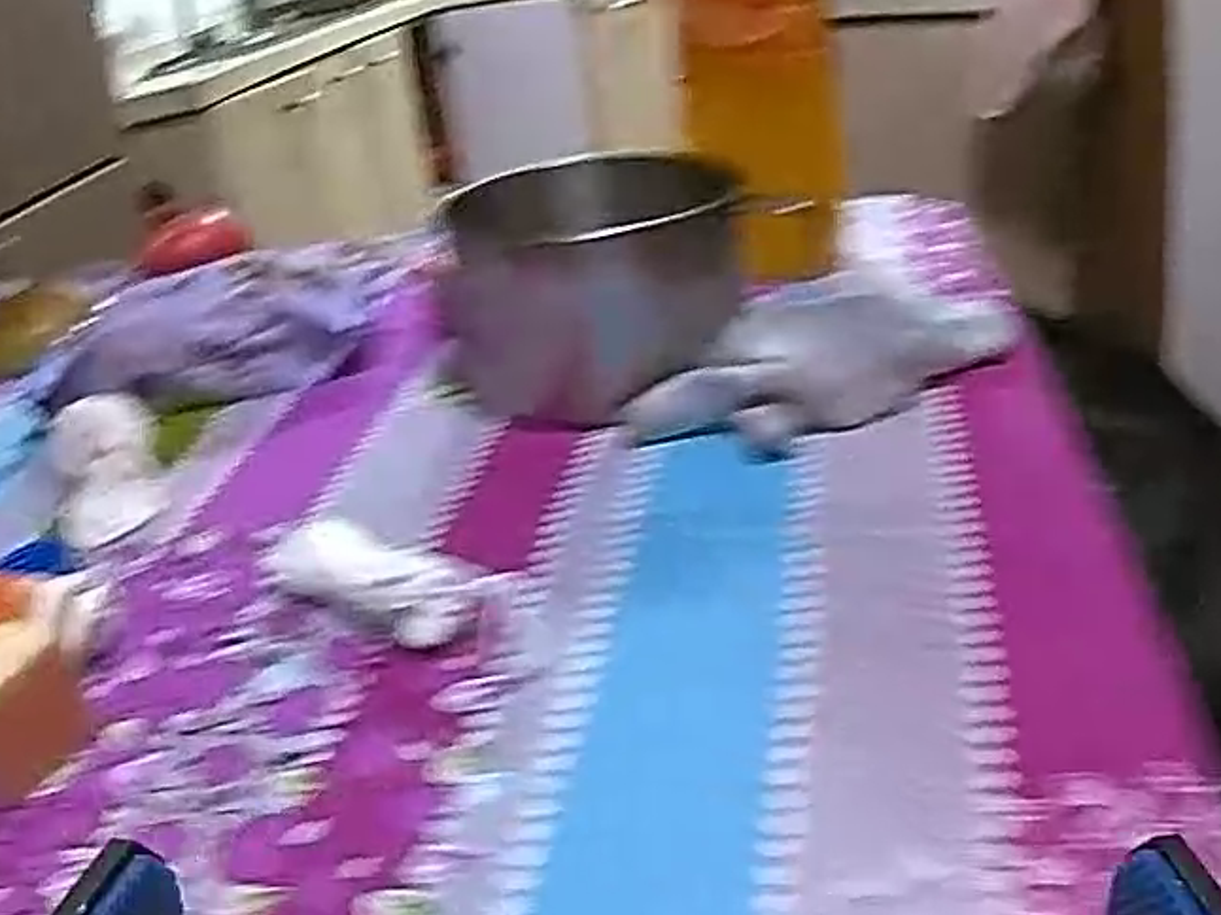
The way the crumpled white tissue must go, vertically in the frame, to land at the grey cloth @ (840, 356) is up.
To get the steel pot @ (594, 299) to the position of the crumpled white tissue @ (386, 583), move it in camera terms 6.2 cm to the left, 10.8 cm down and 9.6 cm back.
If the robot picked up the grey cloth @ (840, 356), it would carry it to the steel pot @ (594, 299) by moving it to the left in the frame.
